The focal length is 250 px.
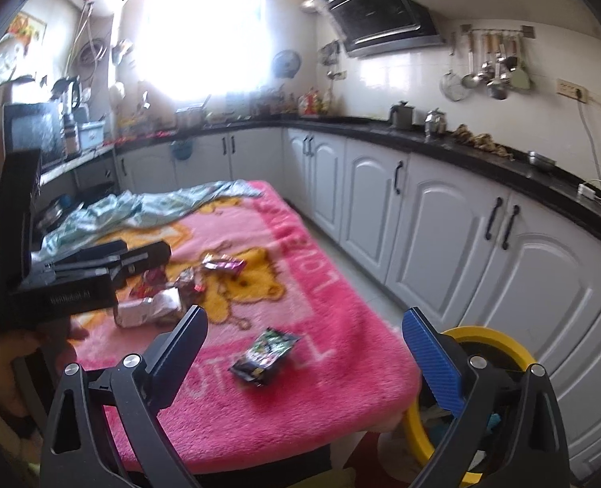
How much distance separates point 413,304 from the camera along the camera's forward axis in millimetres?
909

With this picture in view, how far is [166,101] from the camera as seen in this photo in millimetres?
1636

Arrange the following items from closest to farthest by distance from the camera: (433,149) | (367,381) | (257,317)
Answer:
(367,381)
(257,317)
(433,149)

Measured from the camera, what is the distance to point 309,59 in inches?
76.80

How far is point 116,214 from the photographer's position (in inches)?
21.48

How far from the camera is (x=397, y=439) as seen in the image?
0.272 metres

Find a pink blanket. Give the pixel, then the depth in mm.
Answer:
(304, 237), 496 mm

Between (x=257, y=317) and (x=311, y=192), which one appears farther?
(x=311, y=192)

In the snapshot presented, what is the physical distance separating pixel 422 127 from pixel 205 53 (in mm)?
1907

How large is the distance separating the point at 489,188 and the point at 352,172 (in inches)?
26.55

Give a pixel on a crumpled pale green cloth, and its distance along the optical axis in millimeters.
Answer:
(147, 211), 565 millimeters

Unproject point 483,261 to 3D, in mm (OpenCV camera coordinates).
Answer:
(537, 53, 574)

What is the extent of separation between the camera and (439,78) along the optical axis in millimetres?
972

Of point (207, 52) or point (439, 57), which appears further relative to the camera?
point (207, 52)

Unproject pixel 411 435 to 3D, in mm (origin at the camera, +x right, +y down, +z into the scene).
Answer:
(127, 222, 198)

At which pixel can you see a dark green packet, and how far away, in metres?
(265, 353), 0.250 metres

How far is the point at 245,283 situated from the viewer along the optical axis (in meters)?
0.381

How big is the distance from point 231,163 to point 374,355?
171.4 cm

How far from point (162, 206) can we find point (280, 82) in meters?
1.983

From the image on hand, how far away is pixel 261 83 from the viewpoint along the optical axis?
1.933m

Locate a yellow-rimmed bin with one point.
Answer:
[504, 351]
